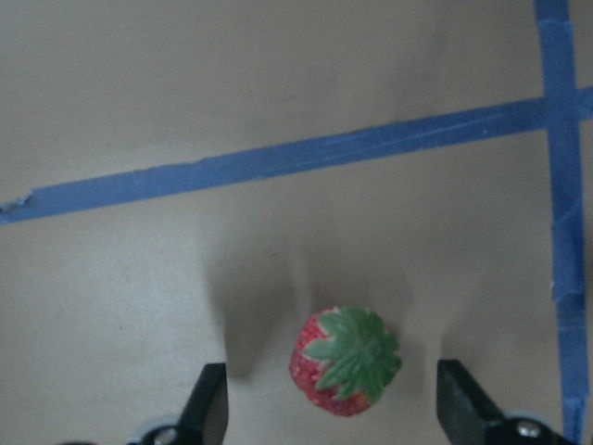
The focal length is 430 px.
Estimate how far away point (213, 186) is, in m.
0.144
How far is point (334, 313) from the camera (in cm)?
13.1
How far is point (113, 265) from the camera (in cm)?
15.1
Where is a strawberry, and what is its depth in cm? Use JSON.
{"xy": [345, 361], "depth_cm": 12.2}
